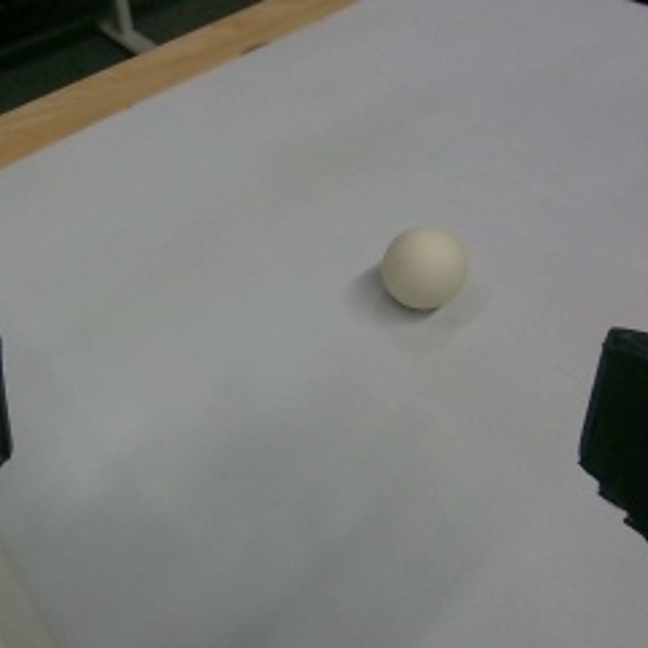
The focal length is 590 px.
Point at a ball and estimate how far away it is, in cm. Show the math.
Position in the image: (422, 268)
Edge pixels: (379, 270), (465, 270)
Size in the image = 465 - 379 = 86 px
True size ≈ 4.0 cm
Distance = focal length · true size / size in the image = 590 · 4.0 / 86 = 27.4 cm
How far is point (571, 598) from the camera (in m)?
0.207
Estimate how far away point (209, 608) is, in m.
0.210
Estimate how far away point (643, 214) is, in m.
0.331
